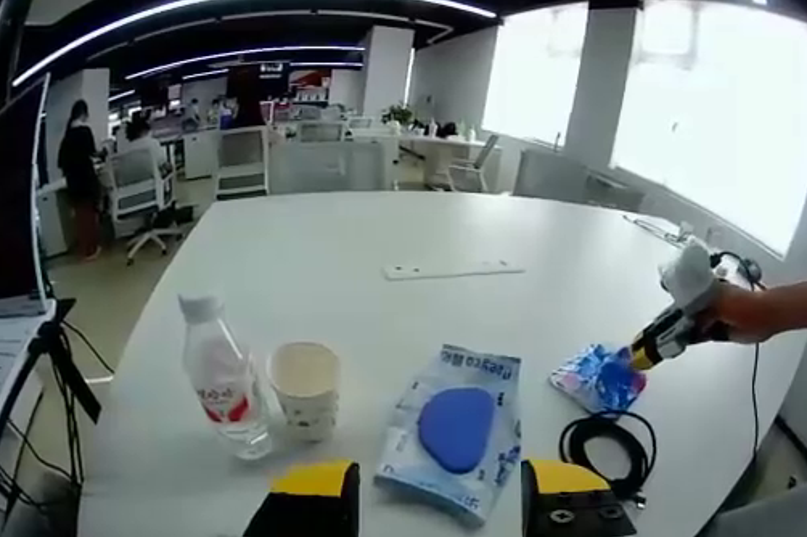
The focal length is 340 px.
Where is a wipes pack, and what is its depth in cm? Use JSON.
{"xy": [450, 455], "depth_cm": 31.0}
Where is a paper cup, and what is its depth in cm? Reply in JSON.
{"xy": [304, 370], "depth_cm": 30.4}
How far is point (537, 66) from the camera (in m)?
3.165
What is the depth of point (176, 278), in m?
0.506
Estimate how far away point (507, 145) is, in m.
3.896
